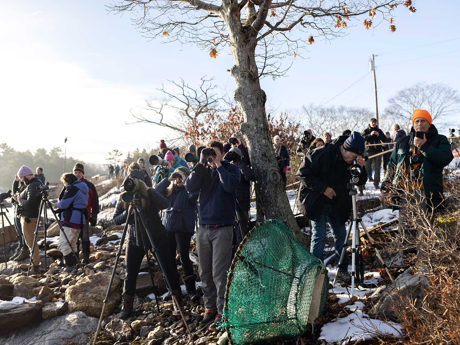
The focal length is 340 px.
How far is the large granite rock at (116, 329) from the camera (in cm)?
428.9
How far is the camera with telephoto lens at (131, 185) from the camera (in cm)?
416.0
